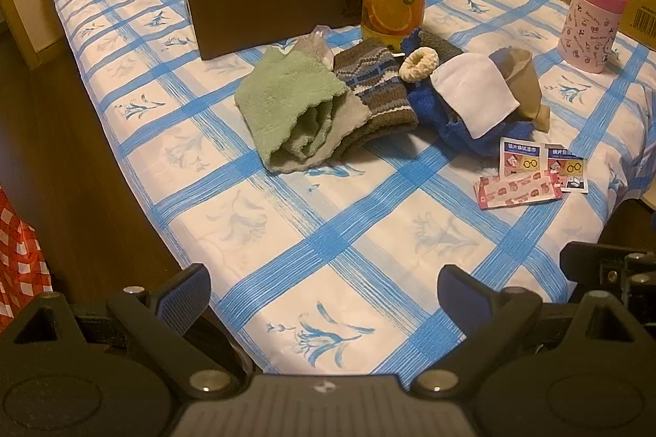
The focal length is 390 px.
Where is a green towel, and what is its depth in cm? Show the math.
Pixel: (298, 111)
Edges: (255, 144), (331, 71)
Size in pixels = sqrt((331 - 255)^2 + (144 - 71)^2) = 105 px
True size ≈ 10.1 cm
Depth = focal length * true size / size in pixels = 390 * 10.1 / 105 = 37.5 cm
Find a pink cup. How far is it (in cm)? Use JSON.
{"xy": [599, 0], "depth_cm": 39.9}
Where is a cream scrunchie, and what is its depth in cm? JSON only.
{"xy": [423, 61], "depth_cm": 34.9}
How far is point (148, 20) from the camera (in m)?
0.607
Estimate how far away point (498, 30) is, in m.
0.543
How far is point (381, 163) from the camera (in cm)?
36.4
